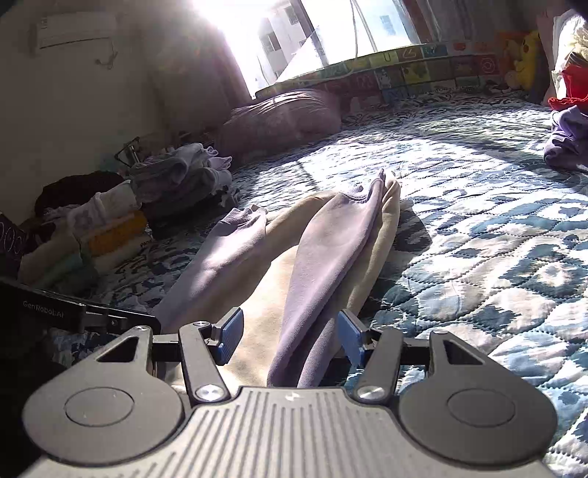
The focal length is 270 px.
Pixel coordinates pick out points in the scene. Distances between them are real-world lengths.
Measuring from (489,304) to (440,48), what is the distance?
1.75 meters

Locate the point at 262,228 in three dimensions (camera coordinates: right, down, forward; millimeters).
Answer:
(-38, -27, 371)

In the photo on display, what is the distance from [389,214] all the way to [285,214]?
0.498 feet

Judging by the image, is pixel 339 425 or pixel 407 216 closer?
pixel 339 425

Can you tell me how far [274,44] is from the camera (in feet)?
5.03

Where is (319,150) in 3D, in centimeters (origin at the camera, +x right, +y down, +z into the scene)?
(11.5, -38.2, 101.6)

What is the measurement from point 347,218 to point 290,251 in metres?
0.08

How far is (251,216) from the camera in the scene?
0.45 m

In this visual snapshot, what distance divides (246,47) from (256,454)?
7.171ft

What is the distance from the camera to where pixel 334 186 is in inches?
20.94

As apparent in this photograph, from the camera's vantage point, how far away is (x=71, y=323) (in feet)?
0.45

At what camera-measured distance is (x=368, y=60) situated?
4.448ft

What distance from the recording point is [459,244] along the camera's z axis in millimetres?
243

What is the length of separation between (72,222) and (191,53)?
196.6 cm

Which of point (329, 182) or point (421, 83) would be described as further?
point (421, 83)

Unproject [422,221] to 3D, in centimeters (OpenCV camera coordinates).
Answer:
(16.0, -3.3, 30.5)

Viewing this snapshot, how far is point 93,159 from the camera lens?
4.819 ft

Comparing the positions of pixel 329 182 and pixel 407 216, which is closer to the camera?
pixel 407 216

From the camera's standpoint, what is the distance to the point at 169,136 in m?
2.07

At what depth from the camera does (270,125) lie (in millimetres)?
1274

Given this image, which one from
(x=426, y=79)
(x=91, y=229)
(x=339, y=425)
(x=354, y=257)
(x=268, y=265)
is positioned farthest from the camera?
(x=426, y=79)

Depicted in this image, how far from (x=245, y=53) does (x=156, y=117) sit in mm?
932

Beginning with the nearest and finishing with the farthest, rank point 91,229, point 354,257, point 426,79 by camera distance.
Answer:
1. point 354,257
2. point 91,229
3. point 426,79
